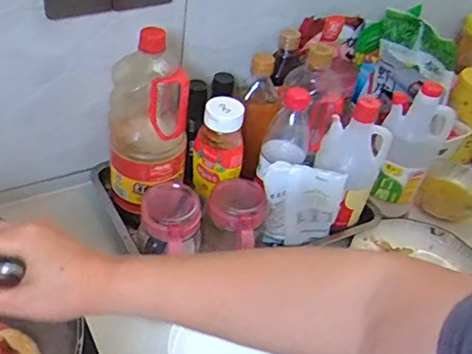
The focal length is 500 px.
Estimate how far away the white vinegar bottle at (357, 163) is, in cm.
71.2
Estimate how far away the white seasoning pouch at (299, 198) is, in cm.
69.0
